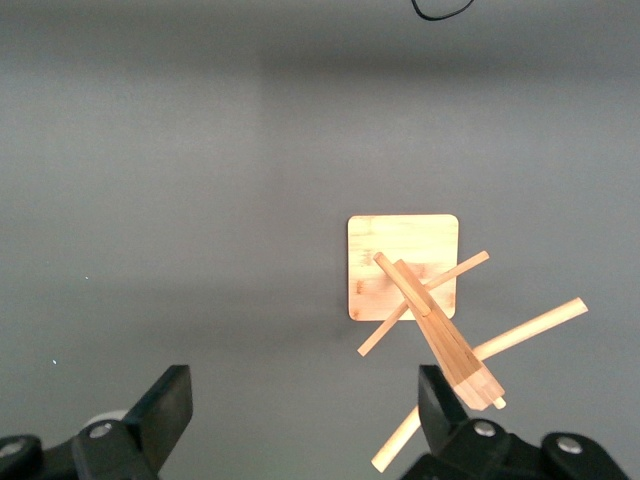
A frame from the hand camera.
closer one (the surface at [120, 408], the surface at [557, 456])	The surface at [557, 456].
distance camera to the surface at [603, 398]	0.607 metres.
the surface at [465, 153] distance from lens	0.553 metres.
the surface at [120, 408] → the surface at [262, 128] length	0.511 metres.
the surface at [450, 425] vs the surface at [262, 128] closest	The surface at [450, 425].
